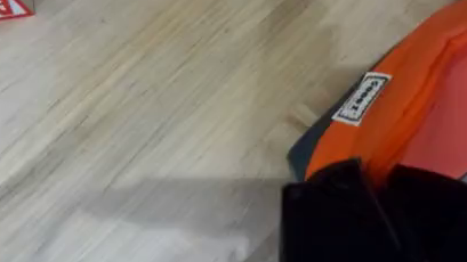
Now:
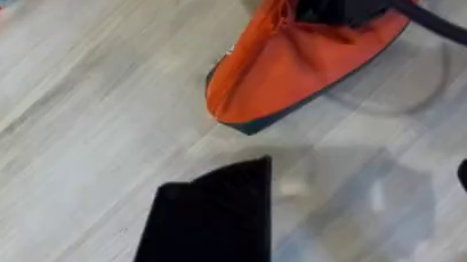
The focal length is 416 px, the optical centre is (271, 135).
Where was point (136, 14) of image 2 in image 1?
[163, 48]
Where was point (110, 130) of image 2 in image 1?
[125, 238]
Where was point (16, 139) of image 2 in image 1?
out of view
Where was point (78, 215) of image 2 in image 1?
out of view
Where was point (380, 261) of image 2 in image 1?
out of view
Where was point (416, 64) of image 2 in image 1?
out of view
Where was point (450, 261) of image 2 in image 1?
out of view
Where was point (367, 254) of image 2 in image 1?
out of view
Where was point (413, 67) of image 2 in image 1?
out of view
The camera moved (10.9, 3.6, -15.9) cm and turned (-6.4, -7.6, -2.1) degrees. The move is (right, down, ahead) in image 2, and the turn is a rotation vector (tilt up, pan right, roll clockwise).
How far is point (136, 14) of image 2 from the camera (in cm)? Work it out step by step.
Same point in image 1: (163, 48)
Lens distortion: small
With the camera's turn undone = (163, 48) rotated by (6.4, 7.6, 2.1) degrees = (222, -2)
Parallax in x = 222 − 136 = 86 px
Pixels from centre = 222 − 271 = -49 px
Depth = (focal length × move right − pixels from centre × move ahead) / parallax = (416 × 10.9 − (-49) × (-15.9)) / 86 = (4534.4 − 779.1) / 86 = 3755.3 / 86 = 43.7 cm
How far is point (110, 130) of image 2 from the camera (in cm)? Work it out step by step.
Same point in image 1: (125, 238)
Lens distortion: small
With the camera's turn undone = (125, 238) rotated by (6.4, 7.6, 2.1) degrees = (184, 183)
Parallax in x = 184 − 110 = 74 px
Pixels from centre = 184 − 271 = -87 px
Depth = (focal length × move right − pixels from centre × move ahead) / parallax = (416 × 10.9 − (-87) × (-15.9)) / 74 = (4534.4 − 1383.3) / 74 = 3151.1 / 74 = 42.6 cm
